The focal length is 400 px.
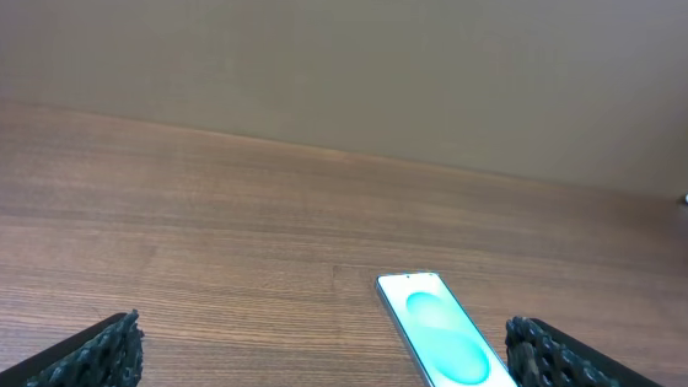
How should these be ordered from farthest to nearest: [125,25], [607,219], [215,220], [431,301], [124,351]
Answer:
[607,219] → [125,25] → [215,220] → [431,301] → [124,351]

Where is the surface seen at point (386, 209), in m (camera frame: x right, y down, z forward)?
(0.053, 0.020, 0.506)

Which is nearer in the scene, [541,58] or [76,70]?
[76,70]

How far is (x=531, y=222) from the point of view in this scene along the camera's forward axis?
563mm

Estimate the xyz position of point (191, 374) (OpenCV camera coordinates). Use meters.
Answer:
(-0.102, 0.121, 0.261)

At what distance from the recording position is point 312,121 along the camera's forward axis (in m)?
0.61

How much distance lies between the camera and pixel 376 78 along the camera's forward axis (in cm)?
59.1

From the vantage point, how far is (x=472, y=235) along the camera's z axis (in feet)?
1.63

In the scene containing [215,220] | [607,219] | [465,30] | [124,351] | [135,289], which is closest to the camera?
[124,351]

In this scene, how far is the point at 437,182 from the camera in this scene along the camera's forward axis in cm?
61.1

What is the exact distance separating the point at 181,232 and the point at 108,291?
92 millimetres

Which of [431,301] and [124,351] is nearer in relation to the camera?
[124,351]

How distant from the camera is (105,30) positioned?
0.52 metres

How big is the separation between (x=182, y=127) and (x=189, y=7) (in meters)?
0.17

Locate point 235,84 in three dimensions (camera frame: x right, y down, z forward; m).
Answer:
(-0.158, -0.158, 0.572)

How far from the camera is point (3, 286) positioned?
0.28 m

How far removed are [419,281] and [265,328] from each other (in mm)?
155

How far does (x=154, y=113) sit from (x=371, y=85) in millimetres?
326

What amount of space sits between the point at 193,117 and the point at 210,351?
40.8 centimetres

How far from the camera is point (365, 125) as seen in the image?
629 millimetres

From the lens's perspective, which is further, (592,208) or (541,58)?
(592,208)

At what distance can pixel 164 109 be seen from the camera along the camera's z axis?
0.58 m

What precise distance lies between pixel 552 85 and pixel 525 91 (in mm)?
43
